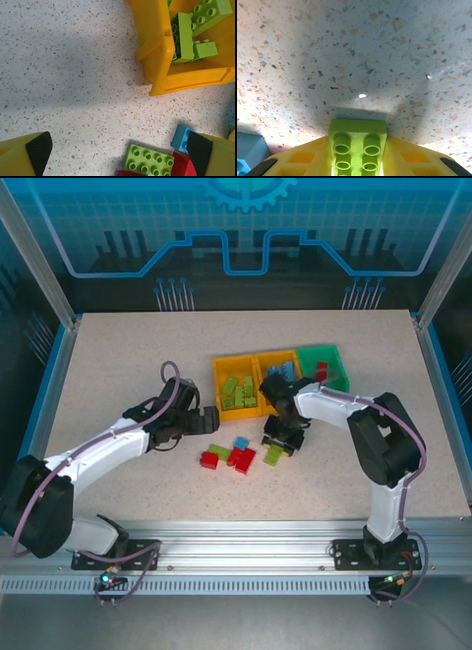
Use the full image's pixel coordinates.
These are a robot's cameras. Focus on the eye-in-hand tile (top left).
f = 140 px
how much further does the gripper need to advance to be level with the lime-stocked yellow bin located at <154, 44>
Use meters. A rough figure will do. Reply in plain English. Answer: The remaining forward travel before the fingers are even with the lime-stocked yellow bin located at <154, 44> is 0.08m.
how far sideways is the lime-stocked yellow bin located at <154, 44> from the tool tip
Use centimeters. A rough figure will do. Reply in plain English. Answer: The TCP must translate sideways to align with the lime-stocked yellow bin located at <154, 44>, by 3cm right.
